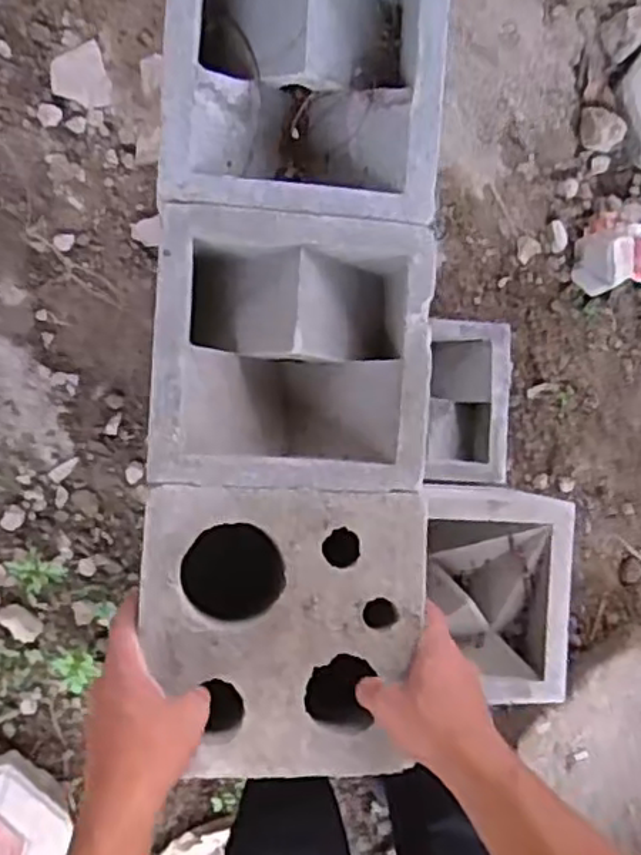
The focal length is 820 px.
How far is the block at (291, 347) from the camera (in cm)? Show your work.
Edges: (151, 356), (430, 356)
Physical span ≈ 21.0 cm
Span in the image = 430 - 151 = 279 px
Depth = focal length × physical span / span in the image = 820 × 21.0 / 279 = 61.7 cm
